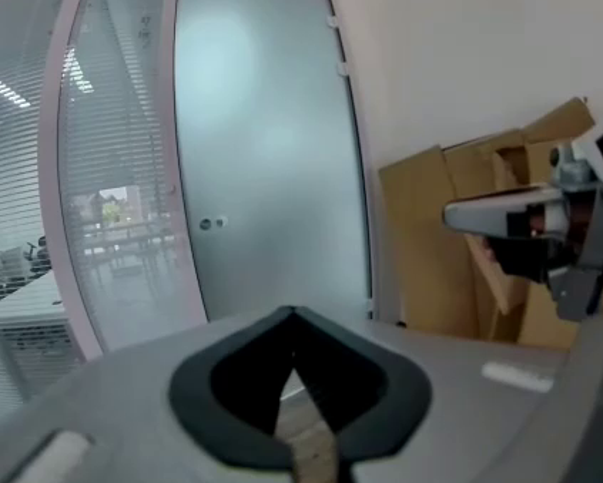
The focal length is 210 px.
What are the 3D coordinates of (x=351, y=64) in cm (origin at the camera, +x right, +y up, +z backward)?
(28.9, 91.9, -89.5)

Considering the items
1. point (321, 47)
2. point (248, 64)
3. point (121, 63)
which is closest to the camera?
point (121, 63)

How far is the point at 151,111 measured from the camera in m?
0.53

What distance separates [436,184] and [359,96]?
2.012ft

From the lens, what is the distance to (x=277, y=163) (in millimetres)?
818

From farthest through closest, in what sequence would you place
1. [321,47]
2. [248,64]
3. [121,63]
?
[321,47], [248,64], [121,63]

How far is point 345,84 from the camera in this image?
0.93 meters

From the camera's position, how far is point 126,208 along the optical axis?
56.4 cm

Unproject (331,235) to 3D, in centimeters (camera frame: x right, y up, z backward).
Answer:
(14.2, 2.5, -102.1)

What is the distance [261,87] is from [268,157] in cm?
30.1

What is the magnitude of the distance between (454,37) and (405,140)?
1.842ft

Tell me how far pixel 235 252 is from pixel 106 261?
0.46m

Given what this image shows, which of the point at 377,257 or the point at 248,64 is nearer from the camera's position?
the point at 248,64

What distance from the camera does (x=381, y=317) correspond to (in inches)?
50.93

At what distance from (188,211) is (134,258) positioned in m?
0.25

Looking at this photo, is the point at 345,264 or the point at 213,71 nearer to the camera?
the point at 213,71

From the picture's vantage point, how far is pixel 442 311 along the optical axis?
79.9 centimetres

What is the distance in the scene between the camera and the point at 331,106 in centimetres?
90.6

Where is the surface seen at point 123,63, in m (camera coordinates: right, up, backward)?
(-0.611, 0.589, -0.430)

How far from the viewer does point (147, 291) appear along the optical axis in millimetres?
646

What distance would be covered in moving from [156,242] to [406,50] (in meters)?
1.46

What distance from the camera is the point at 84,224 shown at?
0.50 meters

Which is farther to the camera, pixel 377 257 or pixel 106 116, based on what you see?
pixel 377 257
